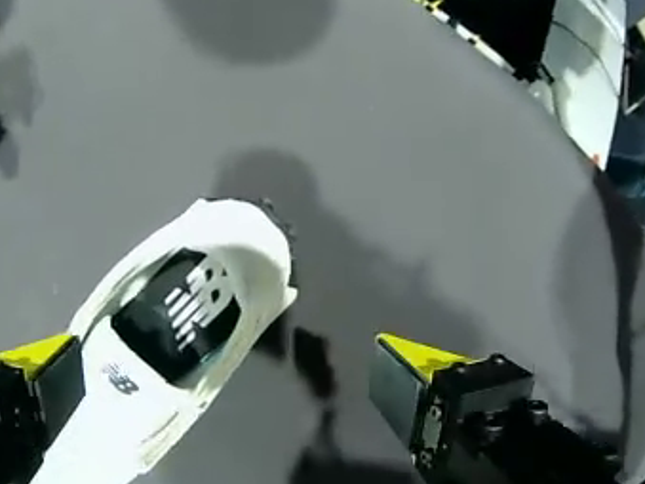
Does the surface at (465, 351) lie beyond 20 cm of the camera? Yes
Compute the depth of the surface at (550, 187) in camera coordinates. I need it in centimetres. 32.1 cm
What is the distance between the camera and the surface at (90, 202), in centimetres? 25.2 cm
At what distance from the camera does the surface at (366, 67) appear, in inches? 11.5 in
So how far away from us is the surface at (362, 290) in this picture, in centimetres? 28.7 cm
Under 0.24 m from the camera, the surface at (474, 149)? No
